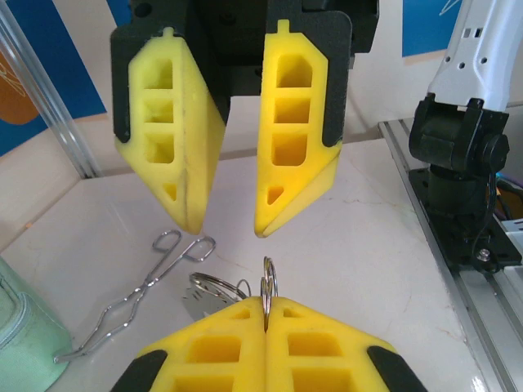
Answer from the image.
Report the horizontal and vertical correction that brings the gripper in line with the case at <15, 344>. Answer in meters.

0.231 to the left / 0.180 down

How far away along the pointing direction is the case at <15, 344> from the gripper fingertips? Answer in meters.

0.136

